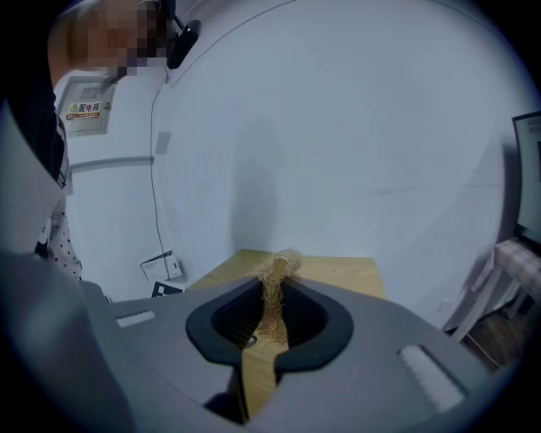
When point [330, 162] and point [195, 188] are compared by distance to the camera, the closer is point [330, 162].
The Euclidean distance from point [195, 188] to point [281, 170] measures 21.7 inches.
From where the picture was taken, point [281, 170] is about 18.0 inches away.
The picture puts point [252, 196] at a depth of 21.3 inches.
